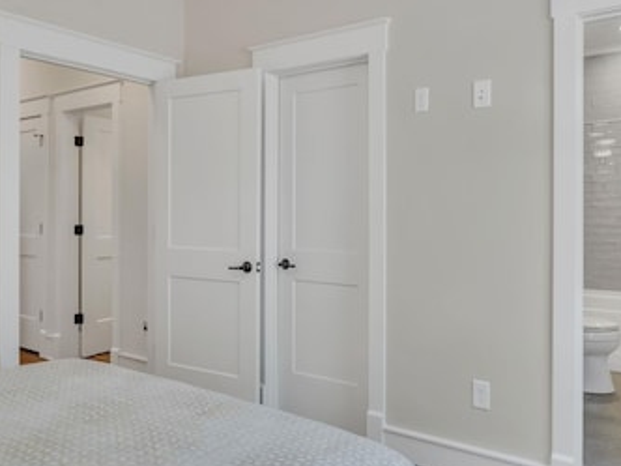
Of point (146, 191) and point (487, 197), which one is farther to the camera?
point (146, 191)

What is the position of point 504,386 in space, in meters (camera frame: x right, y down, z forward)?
(0.83, 0.65, 2.25)

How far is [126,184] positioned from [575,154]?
319cm

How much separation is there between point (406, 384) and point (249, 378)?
0.91m

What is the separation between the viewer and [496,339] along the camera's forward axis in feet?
7.41

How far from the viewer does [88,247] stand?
4686 millimetres

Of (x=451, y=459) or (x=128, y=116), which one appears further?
(x=128, y=116)

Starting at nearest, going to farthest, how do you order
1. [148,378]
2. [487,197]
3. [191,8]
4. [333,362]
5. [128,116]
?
1. [148,378]
2. [487,197]
3. [333,362]
4. [191,8]
5. [128,116]

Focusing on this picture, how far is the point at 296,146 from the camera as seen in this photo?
301cm

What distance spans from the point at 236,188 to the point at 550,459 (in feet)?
6.66

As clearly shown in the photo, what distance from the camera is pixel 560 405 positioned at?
2076mm

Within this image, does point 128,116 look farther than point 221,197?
Yes

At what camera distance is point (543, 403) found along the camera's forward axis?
2144 millimetres

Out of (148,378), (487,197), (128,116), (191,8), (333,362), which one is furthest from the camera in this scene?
(128,116)

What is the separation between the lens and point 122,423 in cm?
138

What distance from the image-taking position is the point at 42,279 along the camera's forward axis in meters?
4.71

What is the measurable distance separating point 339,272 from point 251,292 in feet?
1.67

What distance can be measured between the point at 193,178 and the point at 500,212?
1807mm

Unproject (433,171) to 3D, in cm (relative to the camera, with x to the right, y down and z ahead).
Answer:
(57, -28, 243)

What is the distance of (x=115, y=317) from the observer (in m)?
4.24

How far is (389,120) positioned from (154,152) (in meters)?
1.58

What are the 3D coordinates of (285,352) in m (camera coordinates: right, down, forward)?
(-0.12, 0.66, 3.09)

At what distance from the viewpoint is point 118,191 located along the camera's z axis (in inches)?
167
